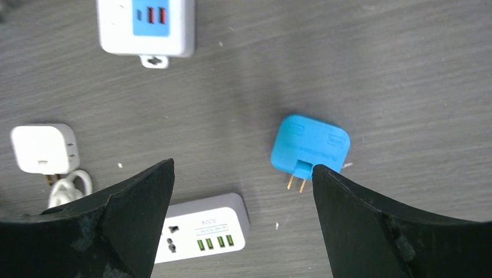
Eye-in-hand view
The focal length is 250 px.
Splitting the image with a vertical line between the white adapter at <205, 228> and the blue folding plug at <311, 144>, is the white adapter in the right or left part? Left
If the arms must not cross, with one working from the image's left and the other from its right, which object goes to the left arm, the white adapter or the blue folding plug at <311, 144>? The white adapter
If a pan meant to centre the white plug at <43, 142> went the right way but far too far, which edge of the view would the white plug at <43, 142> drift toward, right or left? Right
